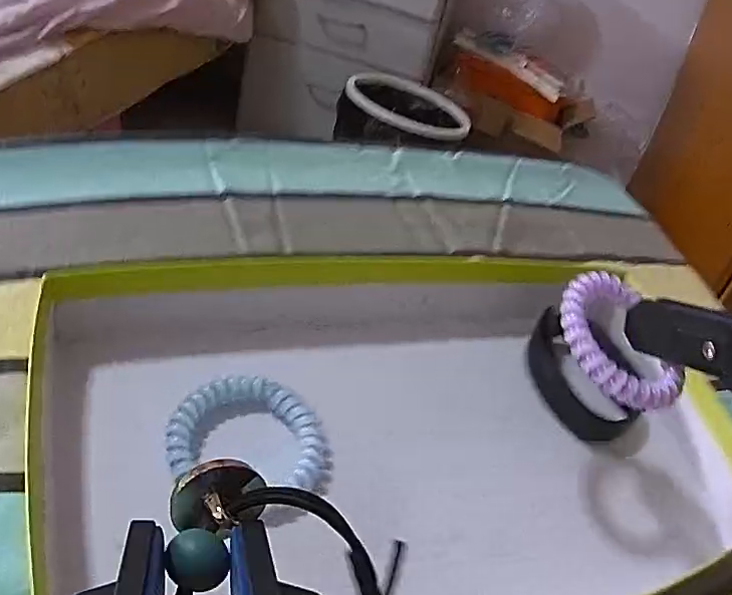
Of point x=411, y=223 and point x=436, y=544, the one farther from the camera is point x=411, y=223.
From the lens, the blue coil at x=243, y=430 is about 0.206 m away.
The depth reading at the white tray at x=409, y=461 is 0.218 m.
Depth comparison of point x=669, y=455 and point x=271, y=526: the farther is point x=669, y=455.
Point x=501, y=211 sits 0.382 m from the camera.
